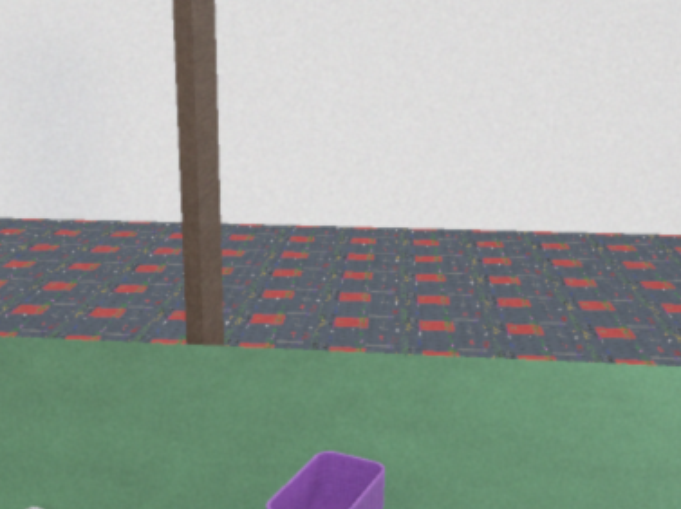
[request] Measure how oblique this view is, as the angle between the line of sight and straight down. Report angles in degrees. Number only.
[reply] 75
